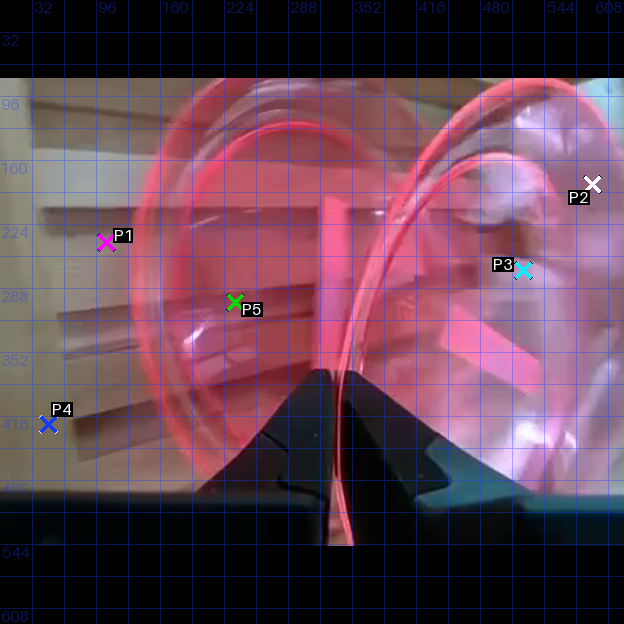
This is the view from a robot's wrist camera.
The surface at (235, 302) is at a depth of 0.16 m.
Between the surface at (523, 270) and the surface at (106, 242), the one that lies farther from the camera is the surface at (523, 270).
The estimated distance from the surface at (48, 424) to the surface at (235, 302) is 0.07 m.
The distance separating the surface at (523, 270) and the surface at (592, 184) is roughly 0.05 m.
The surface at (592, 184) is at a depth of 0.23 m.
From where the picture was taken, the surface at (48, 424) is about 0.11 m away.
